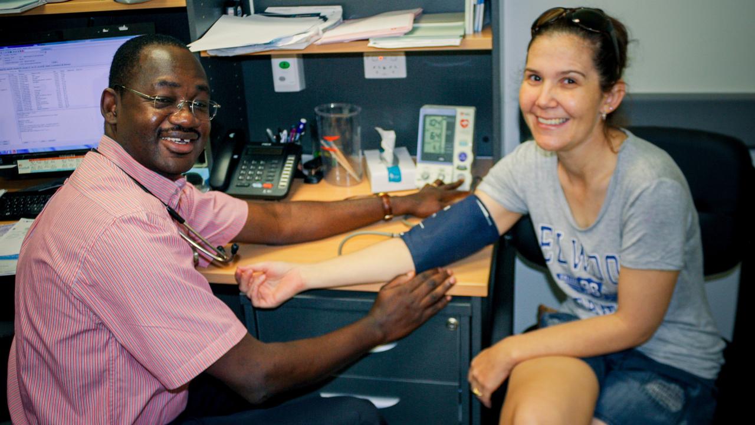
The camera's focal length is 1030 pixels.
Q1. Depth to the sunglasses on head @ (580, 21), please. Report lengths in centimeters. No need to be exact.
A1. The sunglasses on head @ (580, 21) sits about 167cm away.

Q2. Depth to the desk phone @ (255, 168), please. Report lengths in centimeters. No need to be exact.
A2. The desk phone @ (255, 168) sits about 216cm away.

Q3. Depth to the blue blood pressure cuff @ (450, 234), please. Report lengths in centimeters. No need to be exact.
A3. The blue blood pressure cuff @ (450, 234) sits about 186cm away.

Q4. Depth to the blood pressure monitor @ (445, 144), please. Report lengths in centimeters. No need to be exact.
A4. The blood pressure monitor @ (445, 144) sits about 213cm away.

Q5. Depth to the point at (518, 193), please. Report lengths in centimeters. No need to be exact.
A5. The point at (518, 193) sits about 186cm away.

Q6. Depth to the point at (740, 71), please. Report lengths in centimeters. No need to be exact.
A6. The point at (740, 71) sits about 216cm away.

